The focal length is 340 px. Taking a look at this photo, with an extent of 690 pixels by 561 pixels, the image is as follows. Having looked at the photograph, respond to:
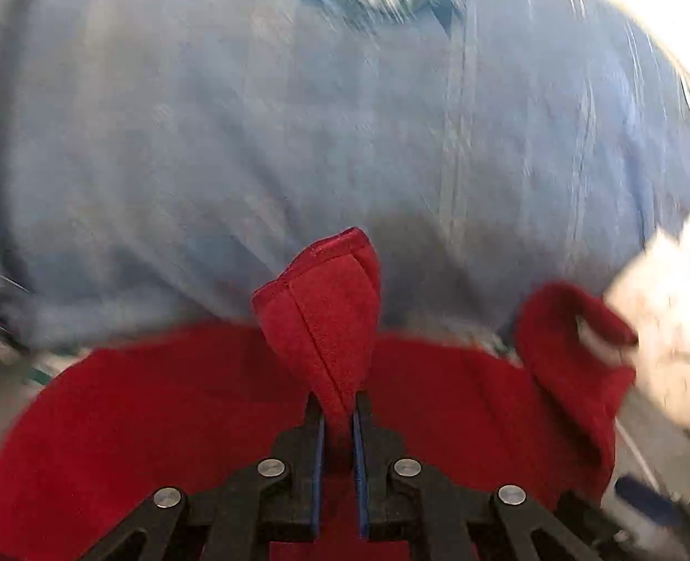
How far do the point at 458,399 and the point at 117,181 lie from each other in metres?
0.301

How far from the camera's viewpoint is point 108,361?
0.671 feet

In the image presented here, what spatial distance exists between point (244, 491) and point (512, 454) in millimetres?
208

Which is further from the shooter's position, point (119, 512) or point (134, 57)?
point (134, 57)

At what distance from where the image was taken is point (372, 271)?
0.467 feet

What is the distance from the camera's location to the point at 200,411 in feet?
0.629

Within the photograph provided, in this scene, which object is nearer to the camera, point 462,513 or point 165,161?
point 462,513

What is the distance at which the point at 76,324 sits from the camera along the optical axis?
0.229 meters

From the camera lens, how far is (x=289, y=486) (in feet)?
0.241

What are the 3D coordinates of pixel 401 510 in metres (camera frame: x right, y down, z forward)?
(0.014, 0.053, 0.065)

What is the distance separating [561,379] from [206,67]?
1.210 ft

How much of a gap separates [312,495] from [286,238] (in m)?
0.192

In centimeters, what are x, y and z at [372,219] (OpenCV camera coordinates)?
(2.1, -4.6, 25.1)

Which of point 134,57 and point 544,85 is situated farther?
point 544,85

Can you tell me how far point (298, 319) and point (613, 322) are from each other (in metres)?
0.304

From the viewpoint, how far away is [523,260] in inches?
11.54

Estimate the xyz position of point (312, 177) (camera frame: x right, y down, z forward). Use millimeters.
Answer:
(-23, -73, 231)

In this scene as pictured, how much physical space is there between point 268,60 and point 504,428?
314 millimetres

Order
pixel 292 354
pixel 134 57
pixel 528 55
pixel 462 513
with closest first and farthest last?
pixel 462 513 → pixel 292 354 → pixel 134 57 → pixel 528 55

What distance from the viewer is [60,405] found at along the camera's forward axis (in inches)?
6.50

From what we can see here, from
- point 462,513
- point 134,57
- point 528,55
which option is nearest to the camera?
point 462,513

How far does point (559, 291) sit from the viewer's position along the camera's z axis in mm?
298

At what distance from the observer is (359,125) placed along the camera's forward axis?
0.752 feet
